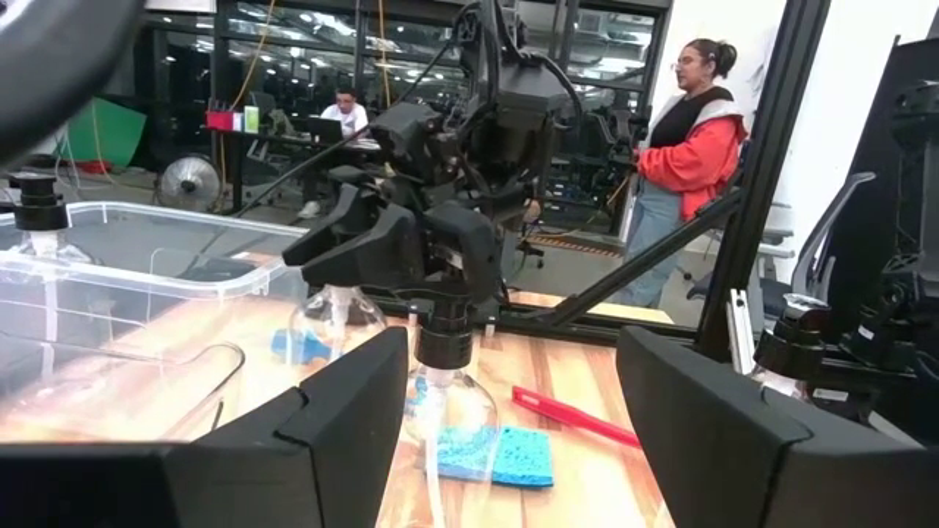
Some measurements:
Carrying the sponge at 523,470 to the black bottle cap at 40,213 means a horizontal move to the left in the frame.
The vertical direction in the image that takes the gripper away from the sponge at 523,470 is up.
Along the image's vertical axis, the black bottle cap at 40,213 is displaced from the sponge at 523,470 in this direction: up.
